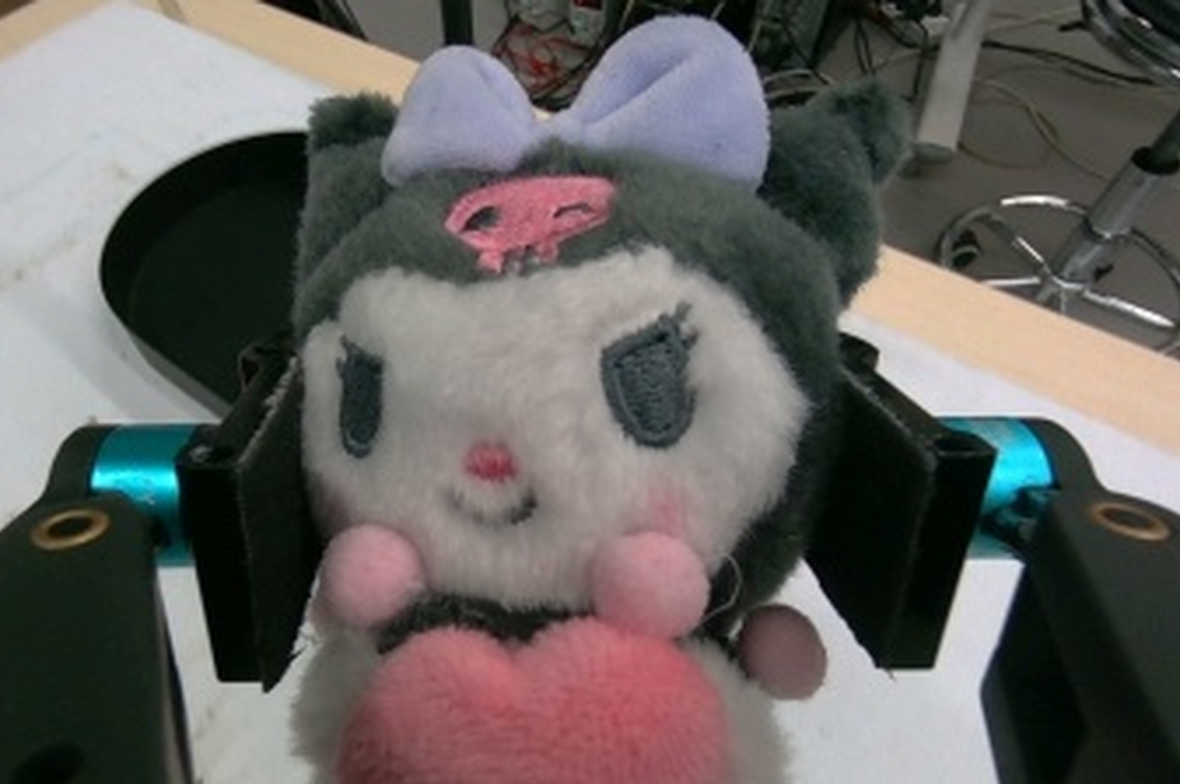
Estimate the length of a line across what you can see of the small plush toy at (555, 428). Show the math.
True size ≈ 6.3 cm
Edges: (306, 428), (831, 428)
Apparent size = 831 − 306 = 525 px
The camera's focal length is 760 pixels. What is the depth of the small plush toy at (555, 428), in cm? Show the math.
Depth = focal length × true size / apparent size = 760 × 6.3 / 525 = 9.1 cm
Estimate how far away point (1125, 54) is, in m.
0.778
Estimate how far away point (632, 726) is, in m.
0.068
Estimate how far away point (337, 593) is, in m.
0.083
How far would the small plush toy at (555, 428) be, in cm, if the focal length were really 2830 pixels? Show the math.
Depth = focal length × true size / apparent size = 2830 × 6.3 / 525 = 34.0 cm
